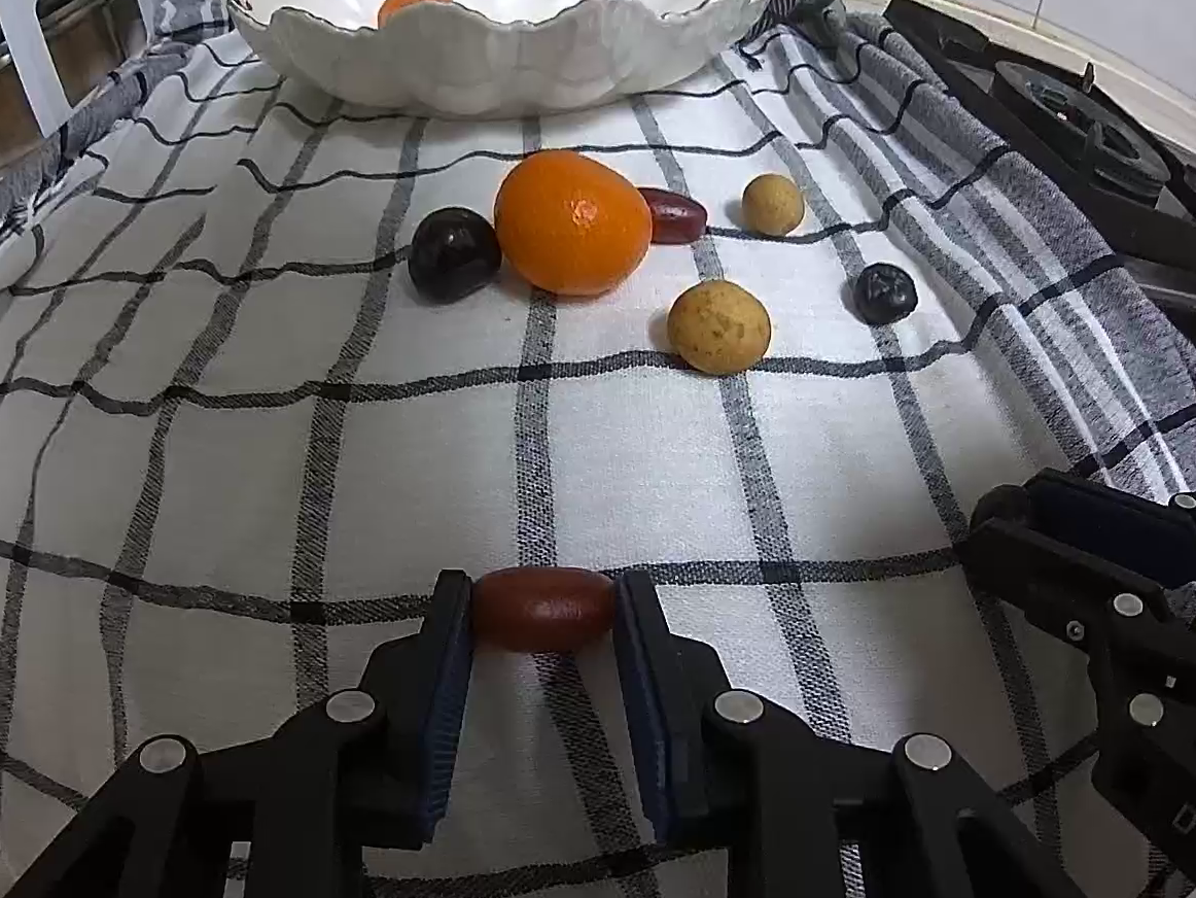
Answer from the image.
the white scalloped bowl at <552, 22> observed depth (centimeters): 19
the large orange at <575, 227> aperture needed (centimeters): 4
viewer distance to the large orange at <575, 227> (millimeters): 164
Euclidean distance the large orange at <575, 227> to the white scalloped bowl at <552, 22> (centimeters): 9
